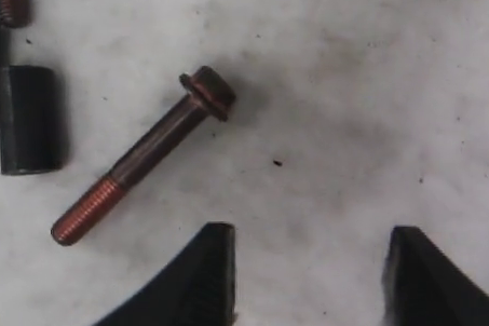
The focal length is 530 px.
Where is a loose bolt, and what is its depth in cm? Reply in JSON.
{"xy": [149, 153], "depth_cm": 17.4}
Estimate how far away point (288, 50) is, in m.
0.188
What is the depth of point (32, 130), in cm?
17.2
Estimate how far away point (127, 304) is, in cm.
8.1
